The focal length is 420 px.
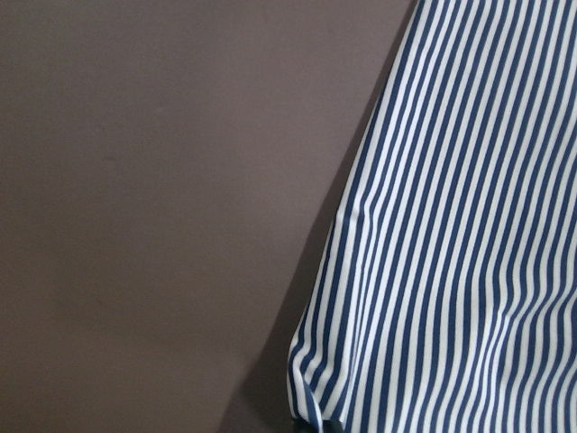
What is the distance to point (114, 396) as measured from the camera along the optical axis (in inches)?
7.50

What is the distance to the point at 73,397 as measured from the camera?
7.46 inches

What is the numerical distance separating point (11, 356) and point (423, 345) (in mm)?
190

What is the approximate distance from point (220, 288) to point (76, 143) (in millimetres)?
97

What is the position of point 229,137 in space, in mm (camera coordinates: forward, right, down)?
(203, -29, -39)

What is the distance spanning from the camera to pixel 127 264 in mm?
196

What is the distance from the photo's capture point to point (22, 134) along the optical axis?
19.8cm

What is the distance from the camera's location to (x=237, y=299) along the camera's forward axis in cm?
19.7

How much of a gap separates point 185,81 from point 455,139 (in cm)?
13.6

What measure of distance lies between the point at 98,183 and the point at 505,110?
0.203 metres

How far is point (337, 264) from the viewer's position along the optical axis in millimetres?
195

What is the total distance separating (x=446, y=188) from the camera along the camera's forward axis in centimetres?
20.6

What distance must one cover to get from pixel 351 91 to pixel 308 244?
79 mm

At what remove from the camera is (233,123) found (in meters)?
0.204

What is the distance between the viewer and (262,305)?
0.198 meters

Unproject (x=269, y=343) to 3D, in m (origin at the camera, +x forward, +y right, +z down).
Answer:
(0.196, -0.009, 0.058)

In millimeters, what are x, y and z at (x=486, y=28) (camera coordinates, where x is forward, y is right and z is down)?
(214, 101, -97)

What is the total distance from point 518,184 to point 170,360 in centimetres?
18.9
